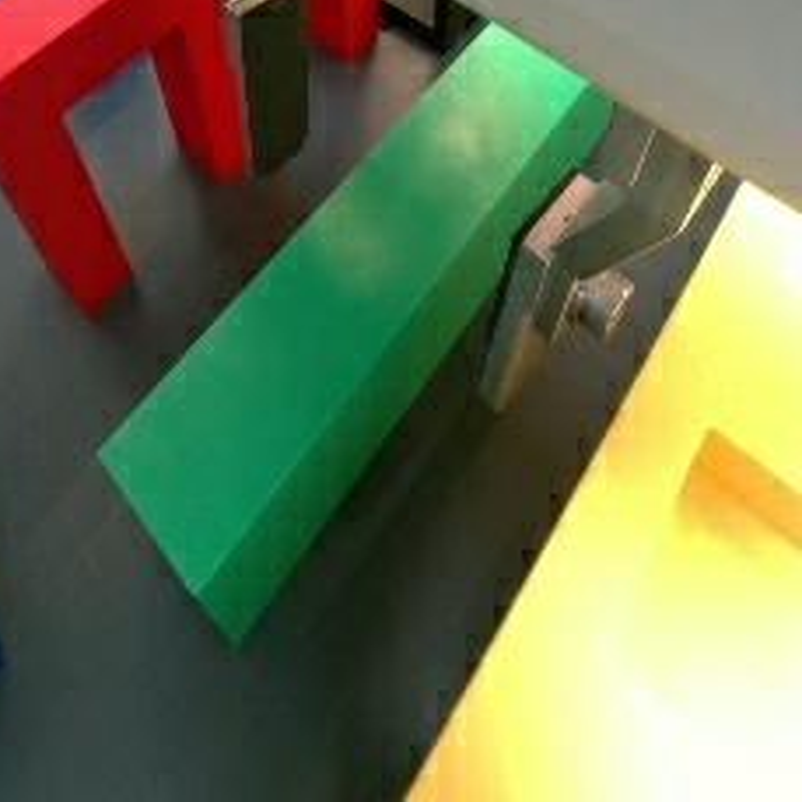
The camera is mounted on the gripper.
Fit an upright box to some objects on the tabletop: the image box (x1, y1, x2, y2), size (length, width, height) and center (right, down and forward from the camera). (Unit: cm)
green rectangular block: [102, 28, 613, 641], [17.1, 3.9, 3.7], [0.0, -3.0, 16.3] cm

